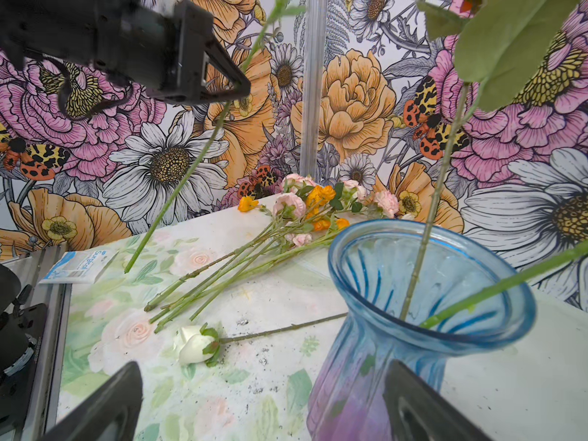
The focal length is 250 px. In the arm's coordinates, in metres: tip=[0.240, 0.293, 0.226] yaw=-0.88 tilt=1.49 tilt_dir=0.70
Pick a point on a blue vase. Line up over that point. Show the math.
Blue vase: at (373, 250)
Where the gripper would land: below the picture
Error right in the picture ≈ 0.083 m
Error up in the picture ≈ 0.094 m
Picture right, in the arm's axes = (cos(yaw), sin(yaw)) = (cos(-0.88), sin(-0.88)) = (0.637, -0.771)
Picture up, in the arm's axes = (-sin(yaw), cos(yaw)) = (0.771, 0.637)
Move = error right · picture right + error up · picture up = 0.083 · (0.637, -0.771) + 0.094 · (0.771, 0.637) = (0.125, -0.004) m
Goal = tip + move = (0.240, 0.293) + (0.125, -0.004) = (0.365, 0.289) m
Length of the move = √(0.125² + (-0.004)²) = 0.125 m
Lined up to begin with (within 0.02 m)? 0.125 ≥ 0.02, so no
